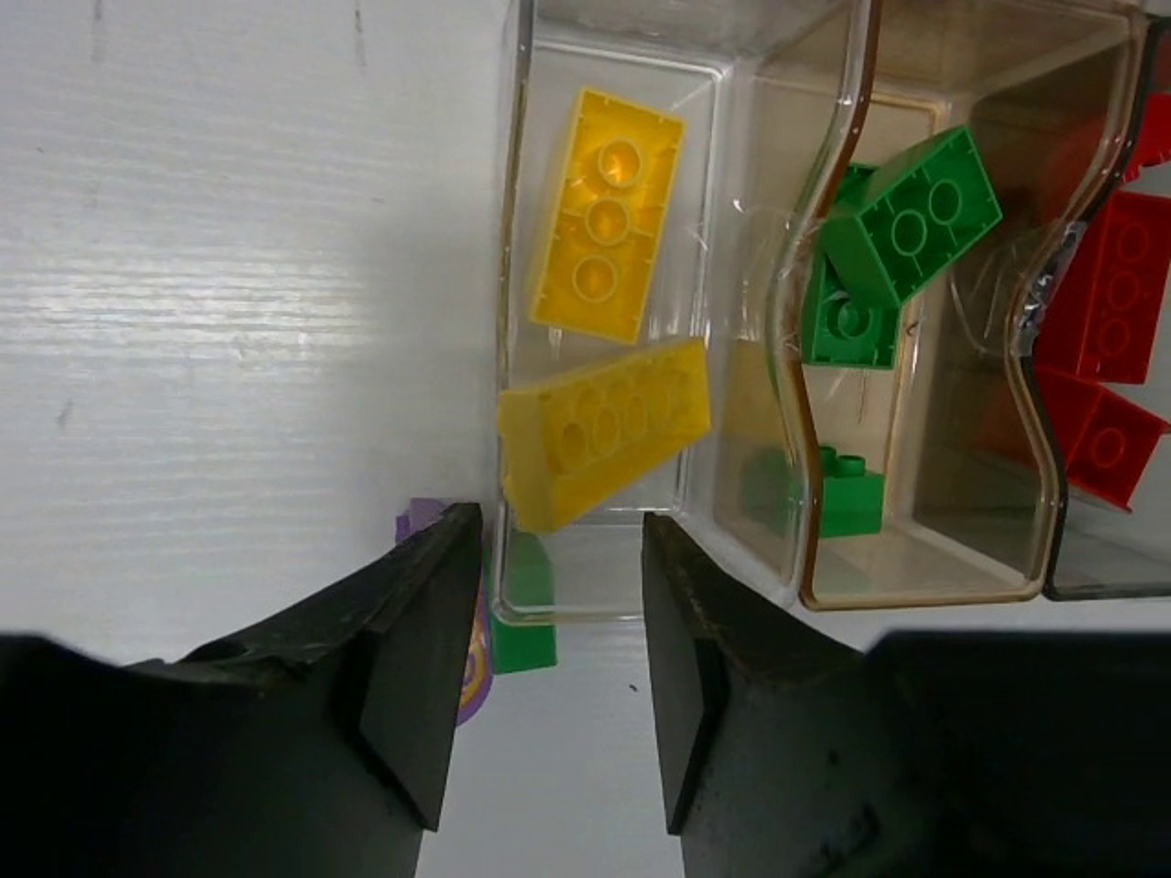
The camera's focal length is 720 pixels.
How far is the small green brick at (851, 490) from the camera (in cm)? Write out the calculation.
Physical size ≈ 2.5 cm
Edges: (851, 456), (851, 535)
Apparent size = 535 - 456 = 79 px
Depth = focal length * physical size / apparent size = 720 * 2.5 / 79 = 22.8 cm
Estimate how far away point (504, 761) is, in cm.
24.8
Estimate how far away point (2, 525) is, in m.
0.20
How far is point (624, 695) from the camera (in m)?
0.25
